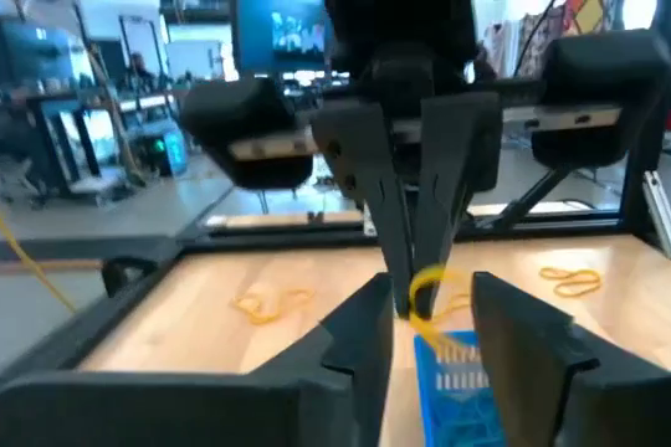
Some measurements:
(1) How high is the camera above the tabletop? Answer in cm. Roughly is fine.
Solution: It's 28 centimeters up.
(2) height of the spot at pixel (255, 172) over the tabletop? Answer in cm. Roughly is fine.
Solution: Its height is 23 centimeters.
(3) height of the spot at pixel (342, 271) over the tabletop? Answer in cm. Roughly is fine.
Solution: It's 0 centimeters up.
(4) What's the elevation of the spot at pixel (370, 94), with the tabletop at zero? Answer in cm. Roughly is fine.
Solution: Its height is 26 centimeters.
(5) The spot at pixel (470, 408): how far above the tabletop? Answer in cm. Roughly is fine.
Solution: Its height is 2 centimeters.
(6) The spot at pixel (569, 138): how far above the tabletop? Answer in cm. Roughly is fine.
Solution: Its height is 24 centimeters.
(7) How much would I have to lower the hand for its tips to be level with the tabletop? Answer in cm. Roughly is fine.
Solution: The tips are 22 centimeters up.
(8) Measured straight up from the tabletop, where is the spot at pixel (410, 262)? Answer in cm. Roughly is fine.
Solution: It's 21 centimeters up.
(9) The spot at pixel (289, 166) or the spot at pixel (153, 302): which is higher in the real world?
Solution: The spot at pixel (289, 166) is higher.
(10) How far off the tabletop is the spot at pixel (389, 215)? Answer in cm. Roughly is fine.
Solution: Its height is 22 centimeters.
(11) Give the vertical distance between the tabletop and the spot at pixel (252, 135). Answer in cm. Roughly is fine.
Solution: Its height is 25 centimeters.
